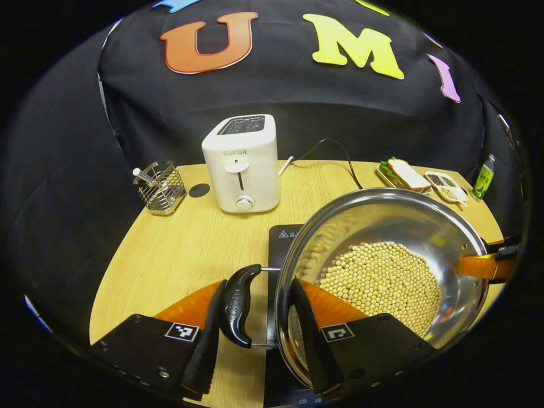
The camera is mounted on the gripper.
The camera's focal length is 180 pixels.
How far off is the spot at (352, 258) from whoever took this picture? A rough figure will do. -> 20 cm
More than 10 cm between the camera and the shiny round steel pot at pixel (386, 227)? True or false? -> True
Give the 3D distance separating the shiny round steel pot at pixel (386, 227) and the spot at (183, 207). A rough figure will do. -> 37 cm
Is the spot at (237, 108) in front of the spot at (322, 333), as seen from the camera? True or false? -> False
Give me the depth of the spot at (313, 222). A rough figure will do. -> 17 cm
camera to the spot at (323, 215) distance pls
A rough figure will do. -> 17 cm
